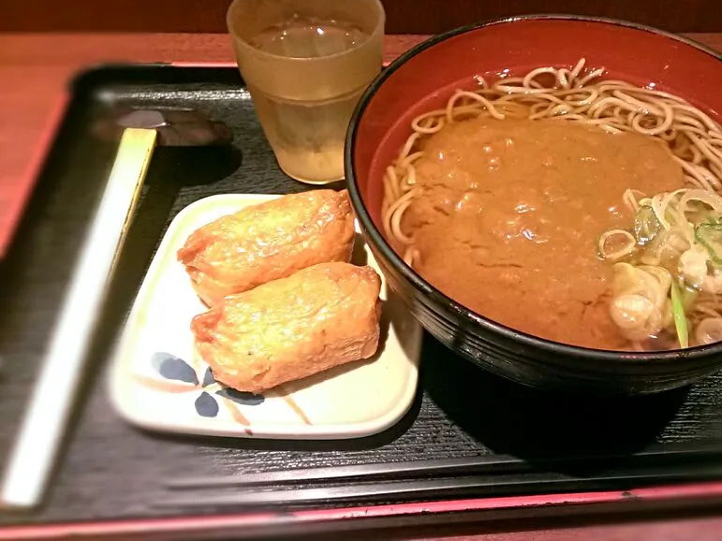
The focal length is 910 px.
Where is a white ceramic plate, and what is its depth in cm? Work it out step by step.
Location: (216, 410)
Edge pixels: (124, 331), (413, 396)
Size in the image = √((413 − 124)² + (396 − 331)²) = 296 px
True size ≈ 11.2 cm
Distance = focal length × true size ÷ size in the image = 910 × 11.2 ÷ 296 = 34.4 cm
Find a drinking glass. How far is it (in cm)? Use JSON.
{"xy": [307, 64], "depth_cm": 39.0}
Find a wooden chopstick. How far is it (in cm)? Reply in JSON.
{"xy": [470, 467], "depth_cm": 33.5}
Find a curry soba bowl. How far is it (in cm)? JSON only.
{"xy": [592, 200], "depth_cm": 36.3}
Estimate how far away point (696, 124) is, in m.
0.395
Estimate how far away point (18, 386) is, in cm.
33.4
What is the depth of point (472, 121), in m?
0.400
